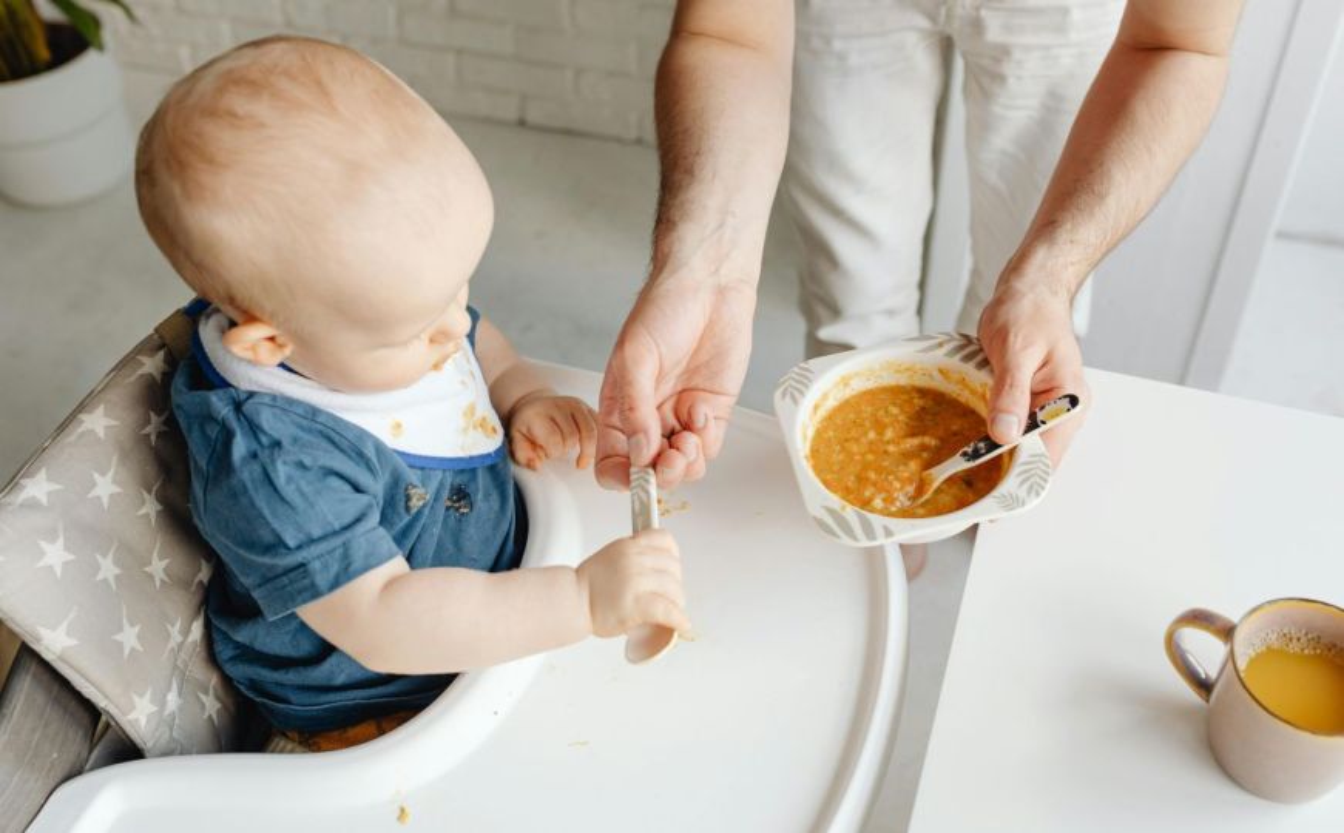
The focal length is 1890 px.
**Question:** Compute the norm of the vector from the spoon in bowl @ (992,446) to the blue t-shirt @ (321,539). Tell me briefly.
**Answer:** roughly 0.400 m

**Question:** i need the depth for the blue t-shirt
Tell me briefly.
**Answer:** I'd say 1.044 m.

**Question:** Give me the depth of the white plastic spoon @ (641,522). Tell me briefly.
**Answer:** Depth: 1.089 m.

**Question:** How far apart are the patterned ceramic bowl @ (901,367) and the white bib @ (388,415) in real space, point to point? Tell me briefly.
**Answer:** About 0.322 m apart.

